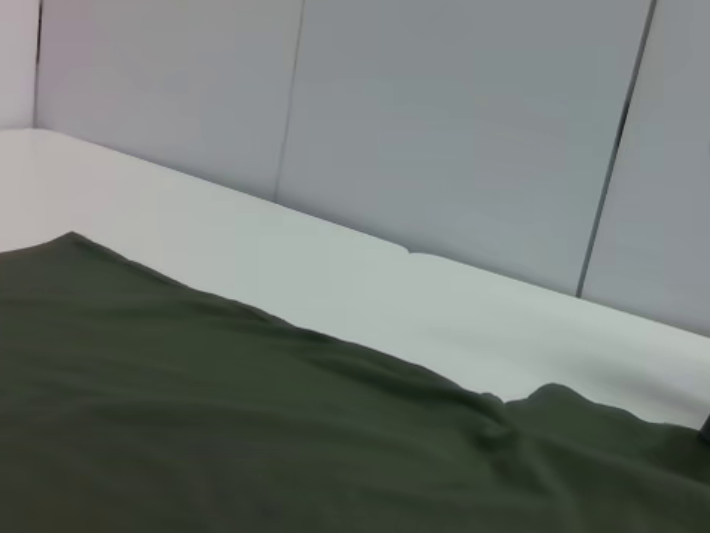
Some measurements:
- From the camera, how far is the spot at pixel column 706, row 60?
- 82.8 centimeters
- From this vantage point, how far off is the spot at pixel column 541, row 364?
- 73.3 centimeters
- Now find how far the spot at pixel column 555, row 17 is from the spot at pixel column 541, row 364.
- 35.9 centimeters
